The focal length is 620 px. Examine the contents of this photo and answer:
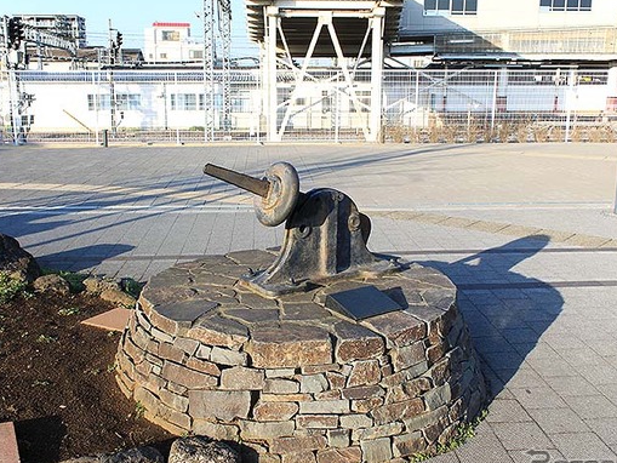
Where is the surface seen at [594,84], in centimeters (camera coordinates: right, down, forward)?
(1274, -657, 2784)

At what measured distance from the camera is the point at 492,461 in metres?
3.42

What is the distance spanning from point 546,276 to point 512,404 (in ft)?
10.0

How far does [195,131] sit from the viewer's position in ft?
83.4

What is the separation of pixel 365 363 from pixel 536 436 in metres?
1.16

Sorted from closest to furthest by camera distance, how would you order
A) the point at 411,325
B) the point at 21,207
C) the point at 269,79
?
the point at 411,325, the point at 21,207, the point at 269,79

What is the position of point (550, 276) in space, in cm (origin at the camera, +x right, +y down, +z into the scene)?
(263, 49, 676)

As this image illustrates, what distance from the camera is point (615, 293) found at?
6.24 m

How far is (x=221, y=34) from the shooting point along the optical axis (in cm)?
3179

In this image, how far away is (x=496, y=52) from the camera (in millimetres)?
35655

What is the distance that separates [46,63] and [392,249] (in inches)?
1749

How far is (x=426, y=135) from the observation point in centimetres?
2258

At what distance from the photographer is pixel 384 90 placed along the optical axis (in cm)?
2372

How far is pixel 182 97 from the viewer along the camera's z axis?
28.9m

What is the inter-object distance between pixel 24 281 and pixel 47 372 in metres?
1.94

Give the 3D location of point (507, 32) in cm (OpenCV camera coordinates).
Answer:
(1148, -1153, 3595)

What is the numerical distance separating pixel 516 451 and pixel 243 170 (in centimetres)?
1205

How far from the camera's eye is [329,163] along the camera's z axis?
16.4 m

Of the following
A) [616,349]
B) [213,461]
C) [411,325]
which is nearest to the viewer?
[213,461]

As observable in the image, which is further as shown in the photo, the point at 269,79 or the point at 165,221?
the point at 269,79

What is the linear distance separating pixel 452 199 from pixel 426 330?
802 cm

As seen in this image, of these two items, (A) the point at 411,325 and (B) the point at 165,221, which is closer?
(A) the point at 411,325

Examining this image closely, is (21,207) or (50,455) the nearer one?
(50,455)
